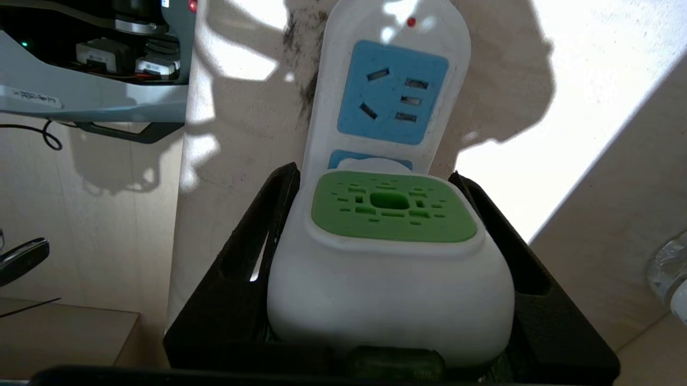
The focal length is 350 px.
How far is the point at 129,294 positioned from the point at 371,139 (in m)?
1.446

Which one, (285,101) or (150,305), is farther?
(150,305)

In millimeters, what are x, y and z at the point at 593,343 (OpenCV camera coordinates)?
(51, 31, 70)

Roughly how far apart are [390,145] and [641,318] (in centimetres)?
27.3

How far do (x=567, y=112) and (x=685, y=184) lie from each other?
9.1 centimetres

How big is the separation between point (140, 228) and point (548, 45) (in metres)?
1.232

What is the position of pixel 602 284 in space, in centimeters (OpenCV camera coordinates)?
(17.9, 6.4, 23.6)

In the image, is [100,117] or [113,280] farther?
[113,280]

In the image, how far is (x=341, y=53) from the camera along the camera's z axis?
0.115 m

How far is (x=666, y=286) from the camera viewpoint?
223 millimetres

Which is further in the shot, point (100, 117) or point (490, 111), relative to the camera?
point (100, 117)

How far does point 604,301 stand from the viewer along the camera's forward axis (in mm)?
247

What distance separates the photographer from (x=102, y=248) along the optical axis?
1.152 m

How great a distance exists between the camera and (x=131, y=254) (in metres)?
1.167

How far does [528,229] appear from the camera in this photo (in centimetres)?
20.5

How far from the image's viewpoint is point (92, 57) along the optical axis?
0.662 meters

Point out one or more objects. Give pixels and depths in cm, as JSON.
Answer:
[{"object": "white power strip", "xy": [394, 91], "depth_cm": 12.2}]

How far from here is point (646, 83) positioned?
0.528ft
